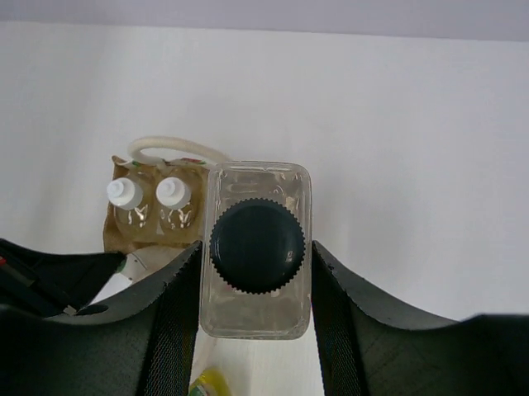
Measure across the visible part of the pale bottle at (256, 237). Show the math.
True size ≈ 7.5 cm
Opposite edges: (254, 338), (259, 163)
Size in the image = √((259 − 254)² + (338 − 163)²) = 175 px
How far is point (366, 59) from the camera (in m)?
0.554
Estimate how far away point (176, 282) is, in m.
0.096
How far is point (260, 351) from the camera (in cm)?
45.0
